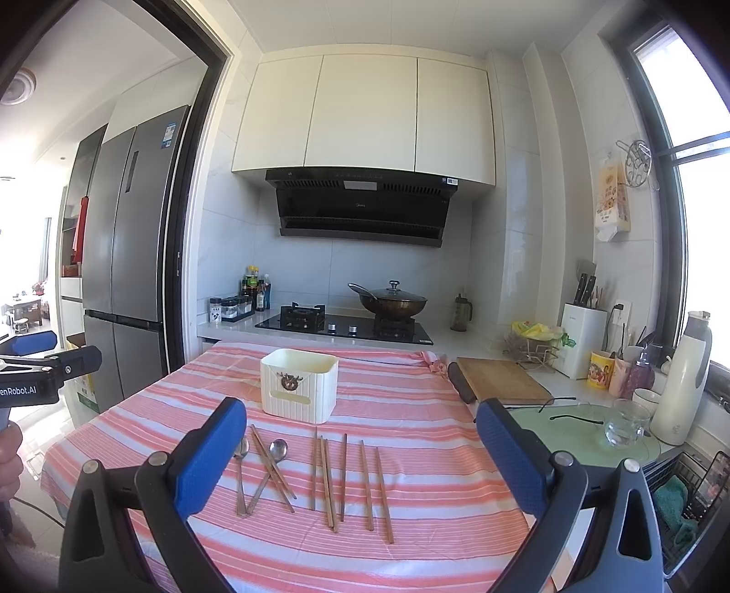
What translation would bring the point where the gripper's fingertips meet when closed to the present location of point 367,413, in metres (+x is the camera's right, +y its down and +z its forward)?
(0.016, 0.198, 0.515)

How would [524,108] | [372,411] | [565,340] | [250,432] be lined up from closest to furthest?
[250,432]
[372,411]
[565,340]
[524,108]

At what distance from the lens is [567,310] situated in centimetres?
79.9

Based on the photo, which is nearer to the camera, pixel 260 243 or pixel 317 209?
pixel 317 209

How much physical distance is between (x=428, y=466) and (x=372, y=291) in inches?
34.11

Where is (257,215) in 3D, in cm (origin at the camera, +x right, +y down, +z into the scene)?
(-61.9, -59.8, 152.7)

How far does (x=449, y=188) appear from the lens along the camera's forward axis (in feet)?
3.638

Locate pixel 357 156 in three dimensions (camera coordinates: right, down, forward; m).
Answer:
(-0.014, -0.700, 1.098)

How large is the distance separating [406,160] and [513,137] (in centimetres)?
51.8

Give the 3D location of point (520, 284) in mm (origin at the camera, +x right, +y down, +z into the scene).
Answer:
(664, -126, 1025)

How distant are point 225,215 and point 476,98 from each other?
138.1cm

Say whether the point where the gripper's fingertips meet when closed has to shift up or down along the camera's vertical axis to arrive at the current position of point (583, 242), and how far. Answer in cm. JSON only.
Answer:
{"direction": "up", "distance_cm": 31.7}

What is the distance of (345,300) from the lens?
5.216 ft

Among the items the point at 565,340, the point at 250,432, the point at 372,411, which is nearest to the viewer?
the point at 250,432

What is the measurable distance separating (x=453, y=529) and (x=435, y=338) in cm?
97.0

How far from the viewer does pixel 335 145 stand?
109.3 centimetres

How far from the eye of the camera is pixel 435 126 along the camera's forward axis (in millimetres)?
1046

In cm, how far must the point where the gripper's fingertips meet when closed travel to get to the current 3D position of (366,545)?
30.1

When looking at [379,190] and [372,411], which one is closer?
[372,411]

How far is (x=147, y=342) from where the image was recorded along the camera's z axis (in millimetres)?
1034

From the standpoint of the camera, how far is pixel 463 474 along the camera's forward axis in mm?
423

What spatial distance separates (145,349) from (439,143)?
1671mm

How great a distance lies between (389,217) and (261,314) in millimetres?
831

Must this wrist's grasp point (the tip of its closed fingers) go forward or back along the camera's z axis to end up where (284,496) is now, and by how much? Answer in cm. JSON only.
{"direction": "forward", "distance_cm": 21.8}

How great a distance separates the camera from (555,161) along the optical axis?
2.669 ft

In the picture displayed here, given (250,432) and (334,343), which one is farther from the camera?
(334,343)

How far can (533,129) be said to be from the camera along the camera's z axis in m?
0.898
